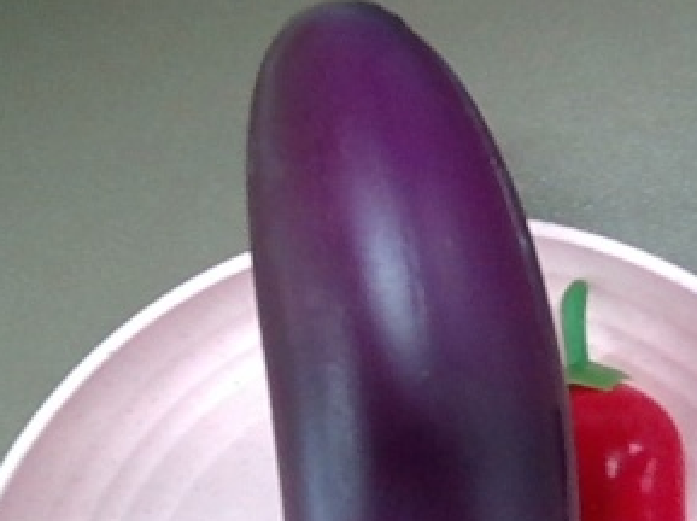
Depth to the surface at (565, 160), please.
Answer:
7.9 in or so.
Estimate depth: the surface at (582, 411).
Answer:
The depth is 6.7 in.
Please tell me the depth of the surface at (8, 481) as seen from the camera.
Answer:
Roughly 7.3 in.
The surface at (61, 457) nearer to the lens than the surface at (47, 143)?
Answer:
yes
